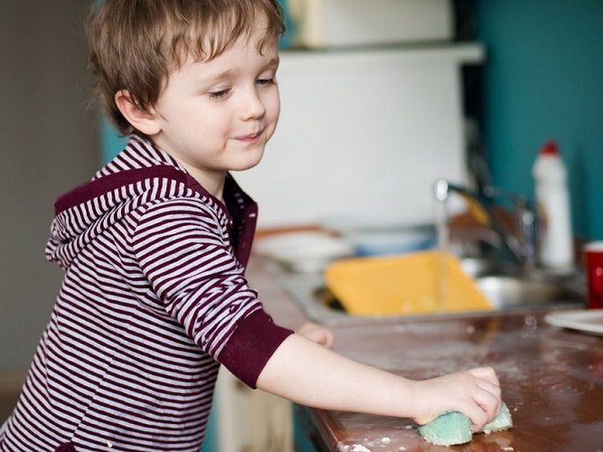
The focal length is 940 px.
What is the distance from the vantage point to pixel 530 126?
230 cm

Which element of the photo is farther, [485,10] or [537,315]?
[485,10]

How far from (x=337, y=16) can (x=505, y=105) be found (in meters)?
0.50

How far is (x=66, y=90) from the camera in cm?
455

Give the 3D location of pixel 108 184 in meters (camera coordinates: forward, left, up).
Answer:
(1.01, 0.21, 0.04)

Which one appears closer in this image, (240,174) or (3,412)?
(240,174)

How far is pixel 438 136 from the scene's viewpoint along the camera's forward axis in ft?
8.50

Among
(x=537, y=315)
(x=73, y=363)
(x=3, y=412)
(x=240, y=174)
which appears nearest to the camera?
(x=73, y=363)

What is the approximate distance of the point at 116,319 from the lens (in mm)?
1051

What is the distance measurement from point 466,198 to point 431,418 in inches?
42.1

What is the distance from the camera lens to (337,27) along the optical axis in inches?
99.0

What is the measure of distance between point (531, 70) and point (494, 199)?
1.38 feet

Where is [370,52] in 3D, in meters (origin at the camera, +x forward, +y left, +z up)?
(2.53, -0.18, 0.46)

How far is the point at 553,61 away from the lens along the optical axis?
2.10 m

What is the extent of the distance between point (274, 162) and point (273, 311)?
3.07 feet

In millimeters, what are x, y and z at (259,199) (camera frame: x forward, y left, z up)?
(2552, 113, 73)

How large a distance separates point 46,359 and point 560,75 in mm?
1368

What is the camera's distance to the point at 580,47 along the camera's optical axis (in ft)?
6.31

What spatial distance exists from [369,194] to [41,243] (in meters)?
2.50

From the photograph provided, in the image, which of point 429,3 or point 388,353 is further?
point 429,3

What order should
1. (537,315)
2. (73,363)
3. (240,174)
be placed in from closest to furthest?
(73,363), (537,315), (240,174)

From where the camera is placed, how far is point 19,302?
4584 mm

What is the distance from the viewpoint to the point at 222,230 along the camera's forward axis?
1047 mm
